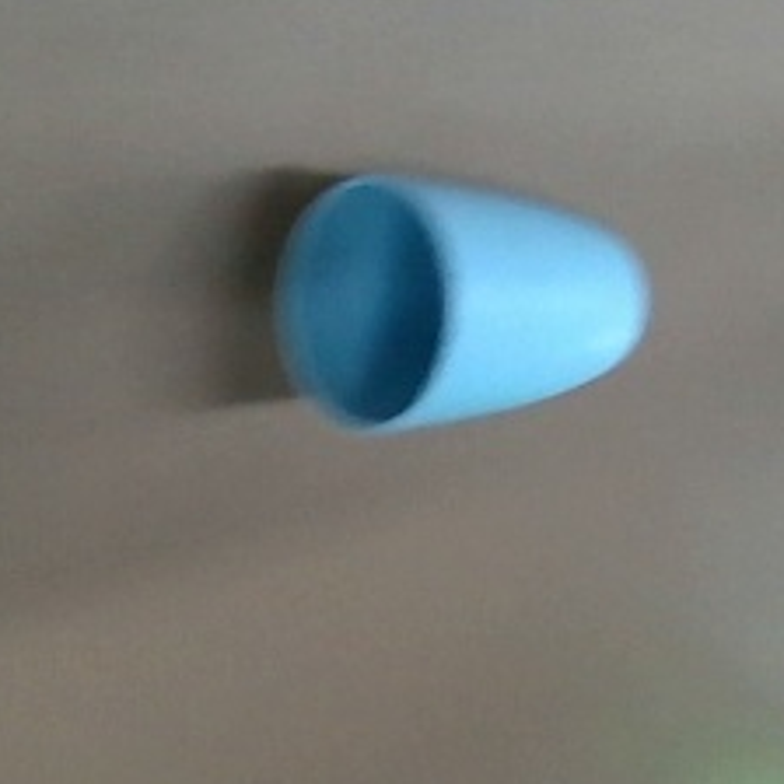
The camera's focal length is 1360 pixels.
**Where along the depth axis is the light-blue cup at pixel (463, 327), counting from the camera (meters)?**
0.391 m

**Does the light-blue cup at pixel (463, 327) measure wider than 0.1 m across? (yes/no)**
no

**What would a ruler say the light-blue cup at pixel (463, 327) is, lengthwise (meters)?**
0.124 m

